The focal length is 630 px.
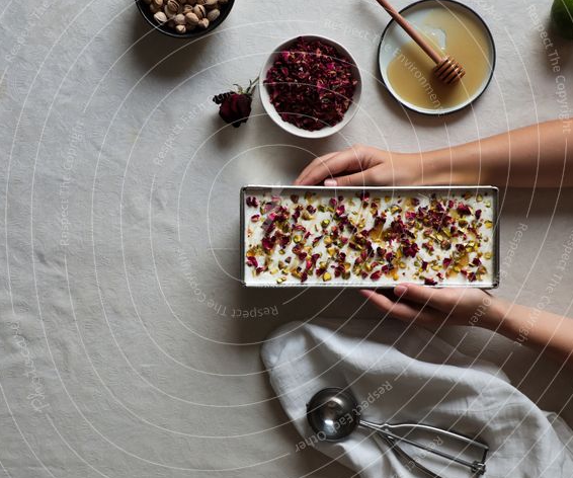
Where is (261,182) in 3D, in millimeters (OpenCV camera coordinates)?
(-34, -77, 862)

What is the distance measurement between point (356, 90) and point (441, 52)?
5.1 inches

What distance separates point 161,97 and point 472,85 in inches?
16.5

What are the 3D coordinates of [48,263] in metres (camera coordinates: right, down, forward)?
(-0.33, 0.03, 0.86)

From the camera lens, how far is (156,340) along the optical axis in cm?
87

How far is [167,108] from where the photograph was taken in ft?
2.80

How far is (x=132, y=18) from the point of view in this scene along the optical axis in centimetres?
85

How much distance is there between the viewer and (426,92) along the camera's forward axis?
85 cm

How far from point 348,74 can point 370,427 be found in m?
0.47

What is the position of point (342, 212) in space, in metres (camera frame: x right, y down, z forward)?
(0.07, -0.03, 0.77)

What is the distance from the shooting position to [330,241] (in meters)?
0.77

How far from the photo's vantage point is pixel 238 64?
86 cm

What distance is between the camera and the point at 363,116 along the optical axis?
34.0 inches

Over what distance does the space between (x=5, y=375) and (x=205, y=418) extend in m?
0.28

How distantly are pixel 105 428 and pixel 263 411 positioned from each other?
0.22 m

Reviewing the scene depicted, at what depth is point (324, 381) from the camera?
858 mm

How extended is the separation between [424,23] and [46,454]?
30.6 inches

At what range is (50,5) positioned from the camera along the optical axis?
85 cm
